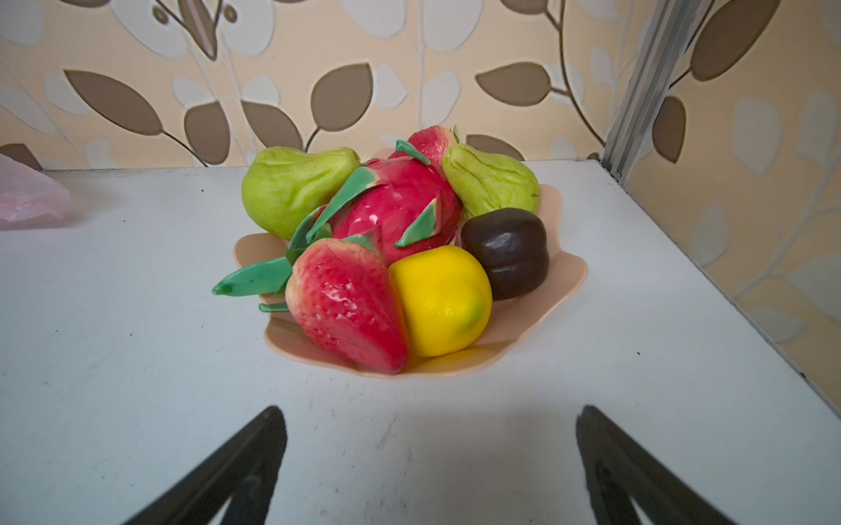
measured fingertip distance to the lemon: 7.7 centimetres.
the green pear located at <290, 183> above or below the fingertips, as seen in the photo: Above.
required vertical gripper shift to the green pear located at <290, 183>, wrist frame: Up by 4.1 centimetres.
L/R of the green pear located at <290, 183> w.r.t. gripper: Left.
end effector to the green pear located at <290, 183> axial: 14.1 centimetres.
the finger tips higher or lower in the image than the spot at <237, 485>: Higher.
